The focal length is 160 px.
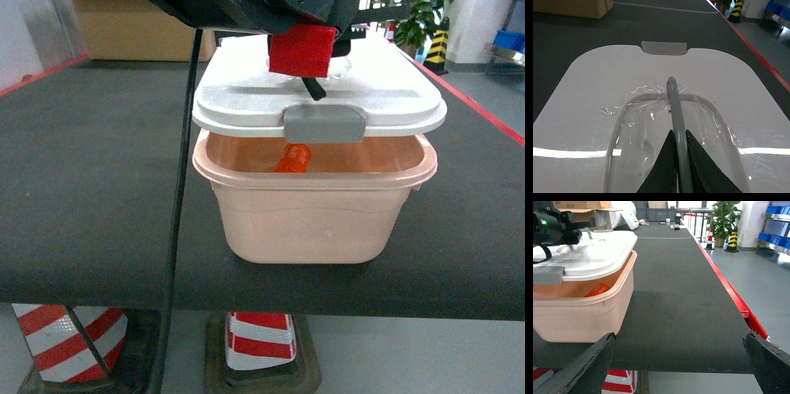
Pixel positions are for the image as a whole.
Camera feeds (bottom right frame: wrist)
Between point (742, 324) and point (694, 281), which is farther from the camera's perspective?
point (694, 281)

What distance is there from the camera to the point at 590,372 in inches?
3.03

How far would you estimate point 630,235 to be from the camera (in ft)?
1.556

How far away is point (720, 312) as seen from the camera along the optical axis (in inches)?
19.91

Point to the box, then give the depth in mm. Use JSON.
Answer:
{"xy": [580, 313], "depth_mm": 312}

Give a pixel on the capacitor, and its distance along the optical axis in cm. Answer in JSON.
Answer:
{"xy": [597, 290], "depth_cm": 50.4}

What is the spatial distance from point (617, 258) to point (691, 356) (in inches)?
10.89

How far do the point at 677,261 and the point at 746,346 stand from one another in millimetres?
878

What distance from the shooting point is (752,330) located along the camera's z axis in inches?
18.68

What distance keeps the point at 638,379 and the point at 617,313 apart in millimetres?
863

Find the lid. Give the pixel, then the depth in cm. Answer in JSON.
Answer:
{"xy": [600, 253], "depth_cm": 33.9}

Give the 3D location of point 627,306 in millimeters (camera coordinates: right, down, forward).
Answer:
(-113, 17, 493)

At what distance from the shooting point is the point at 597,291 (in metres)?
0.501

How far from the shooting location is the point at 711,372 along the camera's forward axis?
0.390 m

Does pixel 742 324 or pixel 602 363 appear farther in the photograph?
pixel 742 324

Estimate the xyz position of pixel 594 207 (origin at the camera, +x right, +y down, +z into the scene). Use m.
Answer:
(-0.534, -0.713, 1.216)

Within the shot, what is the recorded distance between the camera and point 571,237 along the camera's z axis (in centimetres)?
32.9

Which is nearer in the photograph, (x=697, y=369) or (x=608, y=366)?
(x=608, y=366)

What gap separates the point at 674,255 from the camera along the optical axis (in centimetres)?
103.8

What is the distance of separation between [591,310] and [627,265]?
161 millimetres

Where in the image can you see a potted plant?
(724,218)
